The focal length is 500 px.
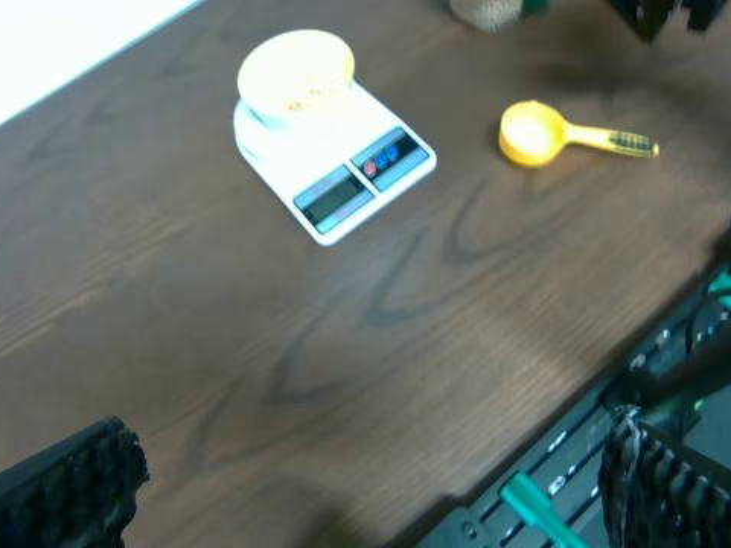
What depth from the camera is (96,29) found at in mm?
667

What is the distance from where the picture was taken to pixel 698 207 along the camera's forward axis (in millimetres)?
449

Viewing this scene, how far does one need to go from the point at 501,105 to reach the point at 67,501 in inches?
21.66

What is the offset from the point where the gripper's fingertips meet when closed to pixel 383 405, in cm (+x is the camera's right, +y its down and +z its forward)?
(1.5, 7.6, 31.9)

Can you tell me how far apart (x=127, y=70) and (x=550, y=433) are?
0.685 meters

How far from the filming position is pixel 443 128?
54.0cm

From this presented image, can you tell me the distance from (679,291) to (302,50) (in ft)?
1.427

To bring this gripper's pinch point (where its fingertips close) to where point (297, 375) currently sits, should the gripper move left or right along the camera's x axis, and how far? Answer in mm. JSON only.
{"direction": "left", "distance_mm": 60}

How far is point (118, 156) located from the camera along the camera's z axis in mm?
603

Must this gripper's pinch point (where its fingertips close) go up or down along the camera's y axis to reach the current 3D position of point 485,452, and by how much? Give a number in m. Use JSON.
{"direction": "down", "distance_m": 0.106}

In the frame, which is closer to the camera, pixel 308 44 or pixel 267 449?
pixel 267 449

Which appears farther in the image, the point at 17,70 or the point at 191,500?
the point at 17,70

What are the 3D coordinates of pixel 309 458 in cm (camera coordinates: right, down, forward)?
(-4.5, 15.1, 40.5)

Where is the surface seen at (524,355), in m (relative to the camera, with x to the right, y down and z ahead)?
(0.134, 0.069, 0.415)

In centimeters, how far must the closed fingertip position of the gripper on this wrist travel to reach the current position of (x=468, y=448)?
32.2

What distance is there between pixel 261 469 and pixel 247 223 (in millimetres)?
248

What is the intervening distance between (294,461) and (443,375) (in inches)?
5.61

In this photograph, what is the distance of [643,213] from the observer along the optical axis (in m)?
0.455

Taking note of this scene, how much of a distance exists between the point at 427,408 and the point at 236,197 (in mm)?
305

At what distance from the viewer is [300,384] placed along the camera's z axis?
1.426 ft

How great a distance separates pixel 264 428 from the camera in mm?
422

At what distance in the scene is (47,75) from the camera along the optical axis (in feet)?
2.184

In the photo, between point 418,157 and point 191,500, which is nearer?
point 191,500

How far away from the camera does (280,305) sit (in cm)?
47.3

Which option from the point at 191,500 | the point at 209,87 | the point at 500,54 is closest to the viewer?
the point at 191,500

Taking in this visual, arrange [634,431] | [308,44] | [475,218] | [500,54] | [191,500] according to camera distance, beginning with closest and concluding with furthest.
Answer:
[634,431] → [191,500] → [475,218] → [308,44] → [500,54]

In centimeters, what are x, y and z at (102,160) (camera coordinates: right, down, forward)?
(-32.0, -13.8, 60.5)
